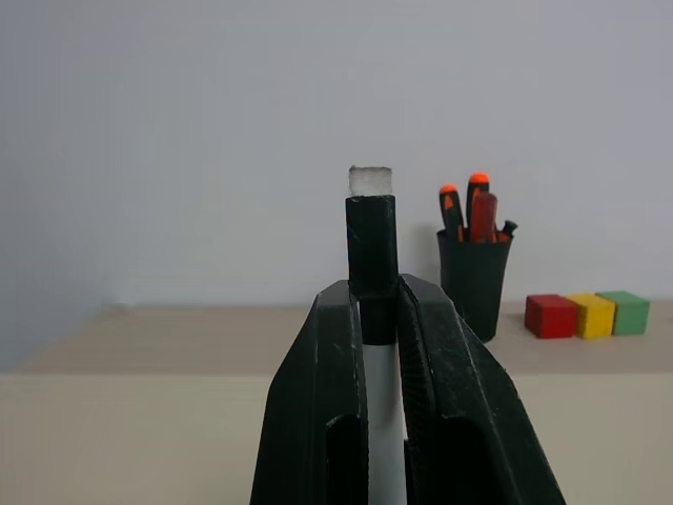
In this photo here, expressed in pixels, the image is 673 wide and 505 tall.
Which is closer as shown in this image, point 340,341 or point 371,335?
point 340,341

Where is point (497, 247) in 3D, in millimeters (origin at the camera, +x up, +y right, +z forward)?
(8, 172, 444)

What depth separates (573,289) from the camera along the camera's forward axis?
22.79 inches

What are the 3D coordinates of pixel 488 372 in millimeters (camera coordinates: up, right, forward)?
(-19, 24, 66)

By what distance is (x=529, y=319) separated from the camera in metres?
0.499

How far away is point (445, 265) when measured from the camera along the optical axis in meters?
0.473

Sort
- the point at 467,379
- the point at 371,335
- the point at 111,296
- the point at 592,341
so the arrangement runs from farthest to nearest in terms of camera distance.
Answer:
1. the point at 111,296
2. the point at 592,341
3. the point at 371,335
4. the point at 467,379

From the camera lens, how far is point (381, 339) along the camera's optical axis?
97 millimetres

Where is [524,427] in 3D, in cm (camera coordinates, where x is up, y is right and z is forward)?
(-2.5, 2.7, 5.9)

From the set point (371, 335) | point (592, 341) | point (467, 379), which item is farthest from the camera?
point (592, 341)

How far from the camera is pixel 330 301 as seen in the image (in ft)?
0.300

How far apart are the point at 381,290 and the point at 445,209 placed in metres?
0.381

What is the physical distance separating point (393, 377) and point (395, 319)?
14 mm

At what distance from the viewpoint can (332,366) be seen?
0.067m

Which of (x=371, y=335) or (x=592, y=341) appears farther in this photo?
(x=592, y=341)

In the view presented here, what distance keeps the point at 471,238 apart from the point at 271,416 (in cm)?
41.7

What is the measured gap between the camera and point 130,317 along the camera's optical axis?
57.1 cm

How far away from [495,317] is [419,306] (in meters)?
0.437

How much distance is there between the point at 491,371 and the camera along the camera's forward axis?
67 mm

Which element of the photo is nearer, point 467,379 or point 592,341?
point 467,379

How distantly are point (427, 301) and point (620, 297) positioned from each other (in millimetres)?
515

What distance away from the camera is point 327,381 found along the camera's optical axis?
6.4cm

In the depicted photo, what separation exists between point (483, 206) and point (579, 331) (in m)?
0.193
